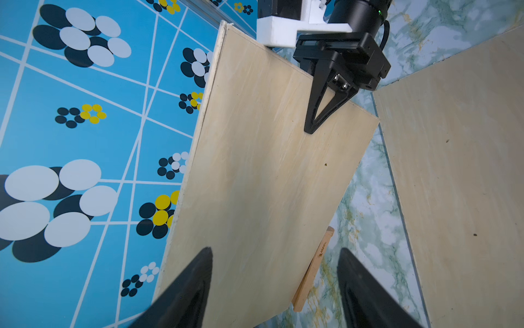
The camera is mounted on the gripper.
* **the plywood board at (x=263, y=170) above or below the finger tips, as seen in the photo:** above
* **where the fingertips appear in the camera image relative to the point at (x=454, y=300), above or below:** above
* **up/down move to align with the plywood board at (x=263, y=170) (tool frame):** 3 cm down
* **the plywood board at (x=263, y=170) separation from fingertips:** 14 cm
